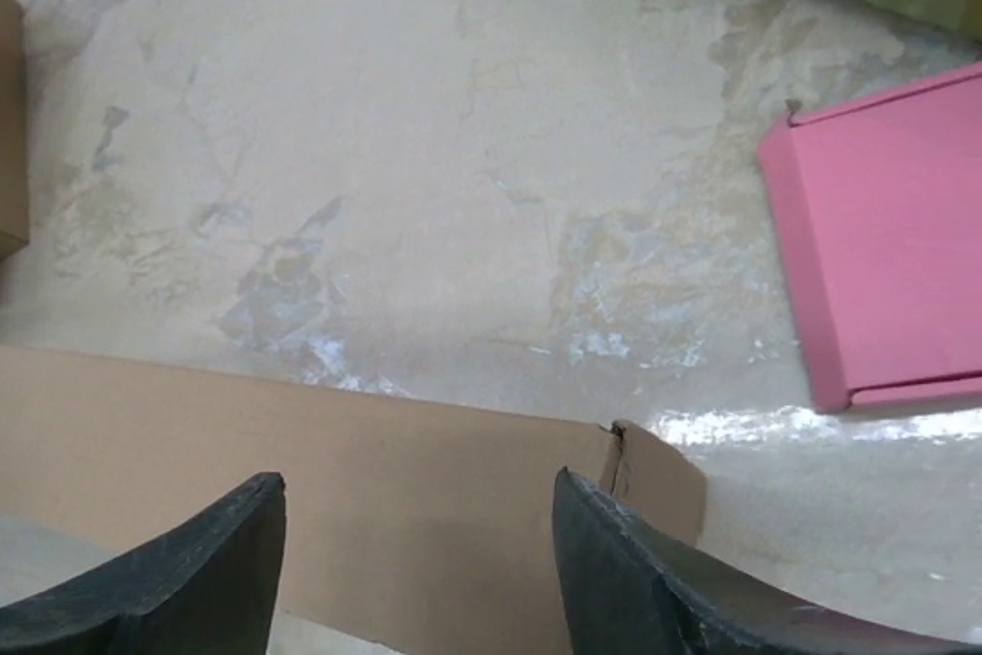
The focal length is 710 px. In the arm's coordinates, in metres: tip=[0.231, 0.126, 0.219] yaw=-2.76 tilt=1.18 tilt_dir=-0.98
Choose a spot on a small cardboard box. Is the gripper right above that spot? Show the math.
Small cardboard box: at (420, 551)
Where the gripper would land: (459, 497)
Error right in the image ≈ -0.009 m
Error up in the image ≈ -0.012 m
Image right, in the arm's axes = (cos(yaw), sin(yaw)) = (cos(-2.76), sin(-2.76)) = (-0.928, -0.372)
Image up, in the arm's axes = (-sin(yaw), cos(yaw)) = (0.372, -0.928)
Move = error right × image right + error up × image up = -0.009 × (-0.928, -0.372) + (-0.012) × (0.372, -0.928) = (0.004, 0.014) m
Target = tip + move = (0.231, 0.126) + (0.004, 0.014) = (0.235, 0.140) m
Distance to move = √(0.004² + 0.014²) = 0.015 m
Lined up (within 0.02 m)? 0.015 < 0.02, so yes
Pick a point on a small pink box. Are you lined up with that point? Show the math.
Small pink box: at (876, 174)
Where the gripper would land: (459, 497)
Error right in the image ≈ 0.119 m
Error up in the image ≈ 0.140 m
Image right, in the arm's axes = (cos(yaw), sin(yaw)) = (cos(-2.76), sin(-2.76)) = (-0.928, -0.372)
Image up, in the arm's axes = (-sin(yaw), cos(yaw)) = (0.372, -0.928)
Move = error right × image right + error up × image up = 0.119 × (-0.928, -0.372) + 0.140 × (0.372, -0.928) = (-0.058, -0.174) m
Target = tip + move = (0.231, 0.126) + (-0.058, -0.174) = (0.173, -0.048) m
Distance to move = √((-0.058)² + (-0.174)²) = 0.183 m
Lined up (within 0.02 m)? 0.183 ≥ 0.02, so no
